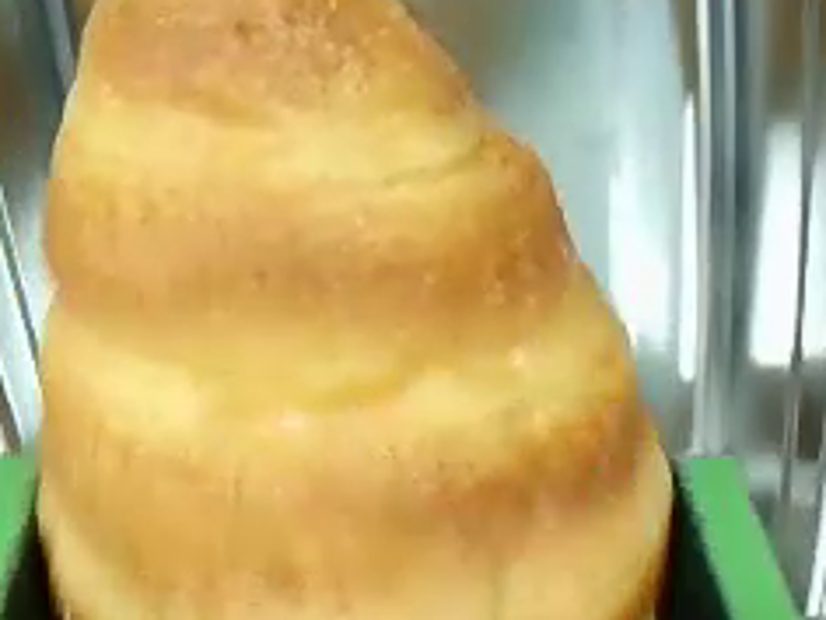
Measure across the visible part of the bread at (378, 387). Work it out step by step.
Real size ≈ 5.6 cm
Endpoints: (41, 500), (609, 311)
Apparent size = √((609 - 41)² + (500 - 311)²) = 599 px
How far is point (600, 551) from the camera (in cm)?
11.0
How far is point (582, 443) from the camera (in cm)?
10.8
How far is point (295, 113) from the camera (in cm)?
10.3
